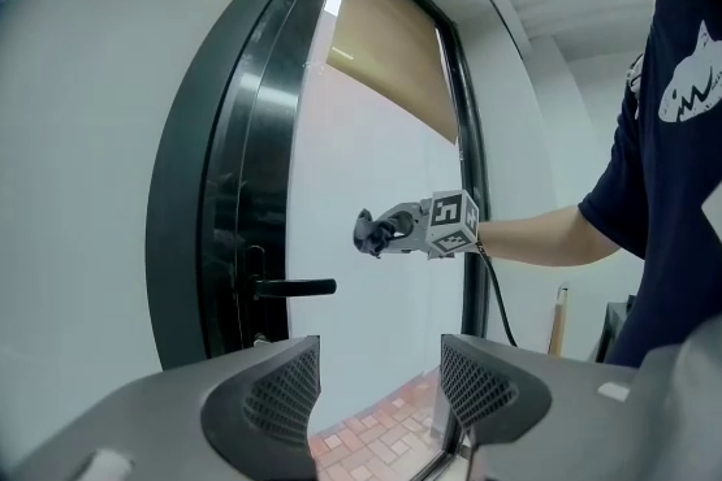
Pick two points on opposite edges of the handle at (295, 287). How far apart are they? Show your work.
Physical size ≈ 11.7 cm
Edges: (255, 289), (336, 287)
Size in pixels = √((336 - 255)² + (289 - 287)²) = 81 px
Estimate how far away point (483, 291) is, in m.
0.762
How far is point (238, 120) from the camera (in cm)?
21.6
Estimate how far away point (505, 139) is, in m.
0.731
